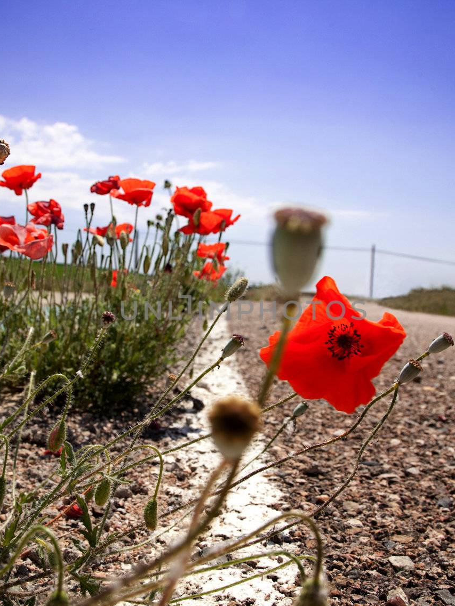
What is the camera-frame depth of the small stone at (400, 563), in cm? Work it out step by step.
Edge pixels: (389, 563), (414, 563)
Actual size across the view ≈ 1.8 cm
Size in the image = 414 - 389 = 25 px
Focal length ≈ 460 px
Distance from the camera = focal length × actual size / size in the image = 460 × 1.8 / 25 = 33.1 cm
